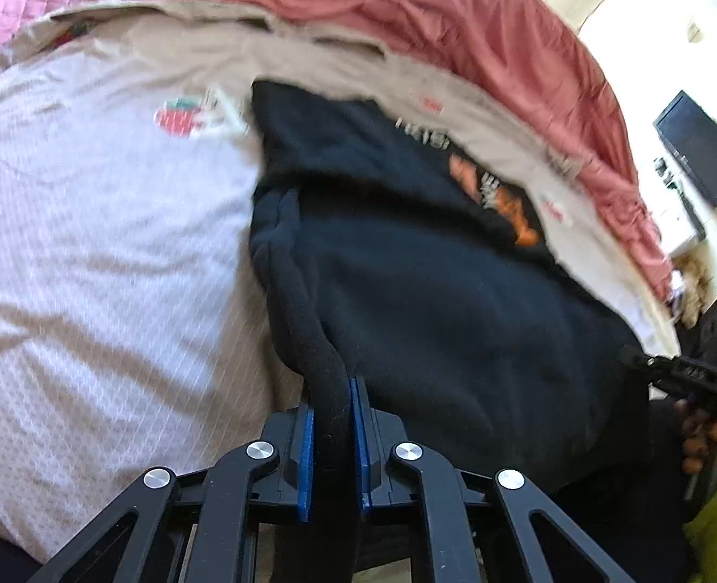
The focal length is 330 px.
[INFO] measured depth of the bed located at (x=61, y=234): 0.132 m
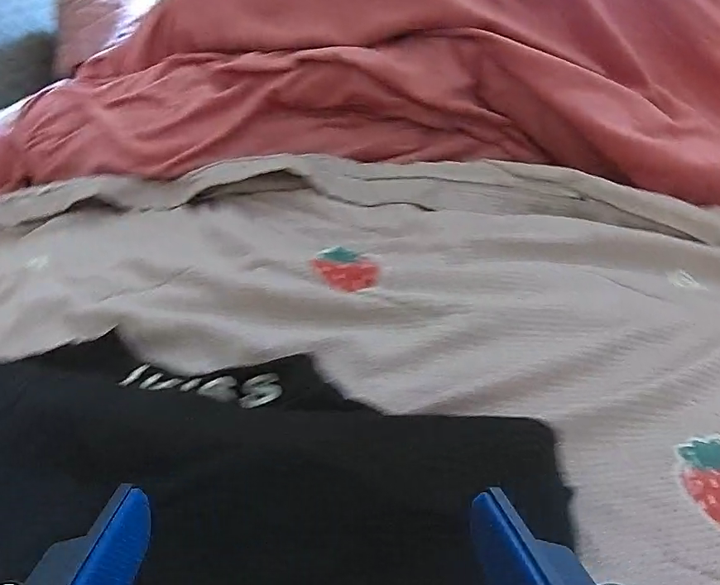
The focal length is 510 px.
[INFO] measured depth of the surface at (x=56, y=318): 0.344 m
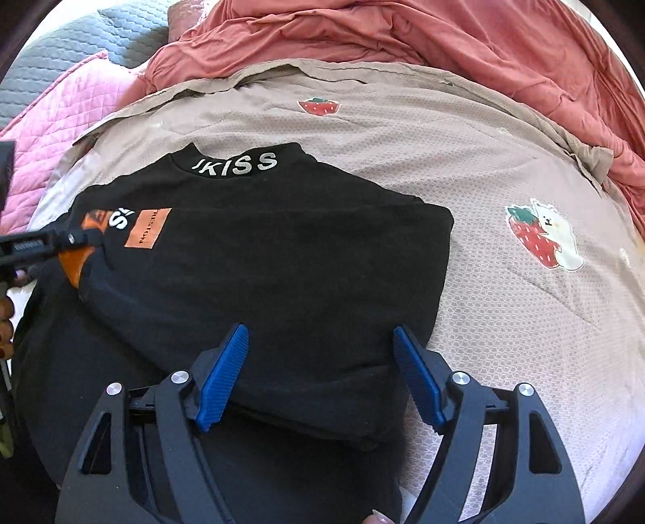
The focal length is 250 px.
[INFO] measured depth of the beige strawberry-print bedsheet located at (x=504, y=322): 0.128 m
